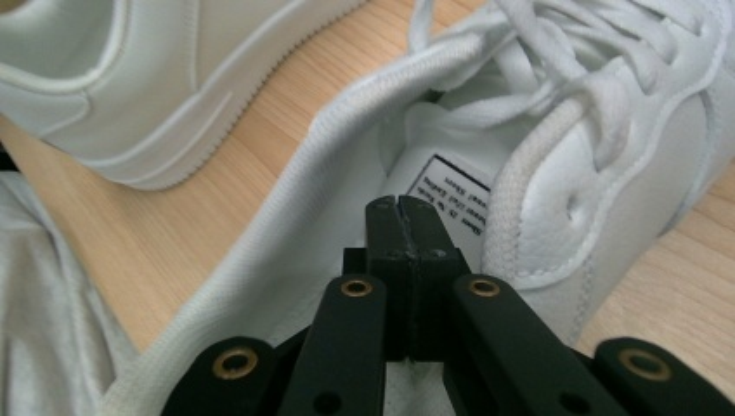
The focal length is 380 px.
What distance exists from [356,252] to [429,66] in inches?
2.81

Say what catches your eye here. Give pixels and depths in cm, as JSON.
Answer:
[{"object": "tongue label", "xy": [465, 196], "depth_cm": 15.7}]

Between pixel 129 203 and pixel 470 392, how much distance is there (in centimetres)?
22.8

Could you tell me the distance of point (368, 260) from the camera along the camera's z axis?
0.268ft

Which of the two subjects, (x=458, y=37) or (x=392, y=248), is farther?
(x=458, y=37)

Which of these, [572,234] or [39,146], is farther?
[39,146]

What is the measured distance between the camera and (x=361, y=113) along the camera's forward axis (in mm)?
111

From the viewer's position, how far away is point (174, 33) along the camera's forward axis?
16.1cm

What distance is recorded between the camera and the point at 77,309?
214 millimetres

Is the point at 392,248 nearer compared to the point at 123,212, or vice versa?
the point at 392,248

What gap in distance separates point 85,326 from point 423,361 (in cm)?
21.5

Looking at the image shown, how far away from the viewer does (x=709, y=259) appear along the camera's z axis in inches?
5.72

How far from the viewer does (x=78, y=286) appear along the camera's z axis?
0.22 metres

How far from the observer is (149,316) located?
0.655 feet

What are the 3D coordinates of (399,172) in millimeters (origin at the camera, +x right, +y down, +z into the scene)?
(14, -15, 164)

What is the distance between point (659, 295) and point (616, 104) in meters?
0.08

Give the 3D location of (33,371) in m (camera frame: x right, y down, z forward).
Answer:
(-0.182, 0.090, 0.205)

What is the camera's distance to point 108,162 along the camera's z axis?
0.614 ft
